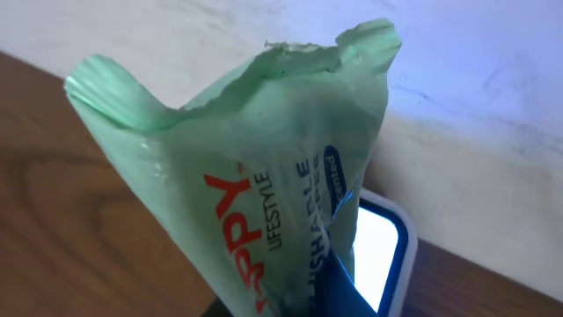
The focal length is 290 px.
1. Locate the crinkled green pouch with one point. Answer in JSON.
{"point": [256, 177]}
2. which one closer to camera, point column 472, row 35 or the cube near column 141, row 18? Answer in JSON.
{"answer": null}
